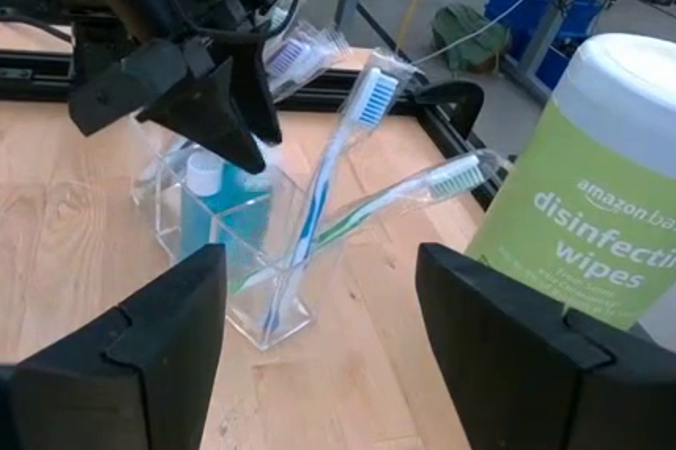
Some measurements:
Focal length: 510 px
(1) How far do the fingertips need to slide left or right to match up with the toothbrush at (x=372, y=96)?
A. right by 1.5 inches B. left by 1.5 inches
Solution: A.
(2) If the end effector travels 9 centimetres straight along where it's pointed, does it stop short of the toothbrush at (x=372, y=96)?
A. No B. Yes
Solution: B.
